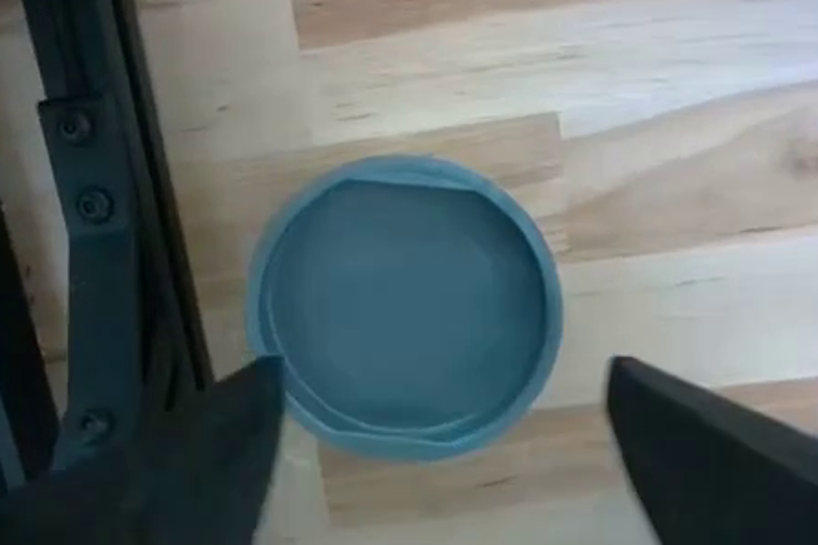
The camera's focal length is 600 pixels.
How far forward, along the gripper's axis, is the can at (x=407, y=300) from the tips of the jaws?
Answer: Approximately 2.0 cm
